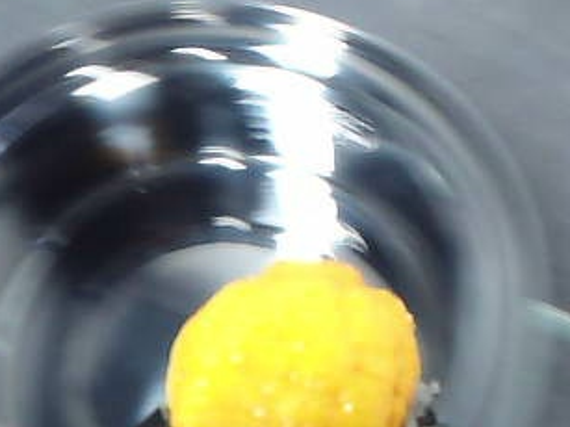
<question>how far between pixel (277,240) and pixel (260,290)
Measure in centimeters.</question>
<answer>26.6 cm.</answer>
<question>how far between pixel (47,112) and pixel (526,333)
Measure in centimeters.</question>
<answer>20.2 cm.</answer>
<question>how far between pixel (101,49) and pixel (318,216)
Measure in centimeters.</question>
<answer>11.9 cm.</answer>
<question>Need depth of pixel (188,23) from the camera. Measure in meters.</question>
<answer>0.336 m.</answer>
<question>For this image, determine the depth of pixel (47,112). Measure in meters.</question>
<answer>0.337 m.</answer>
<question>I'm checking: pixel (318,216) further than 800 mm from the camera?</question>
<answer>No.</answer>
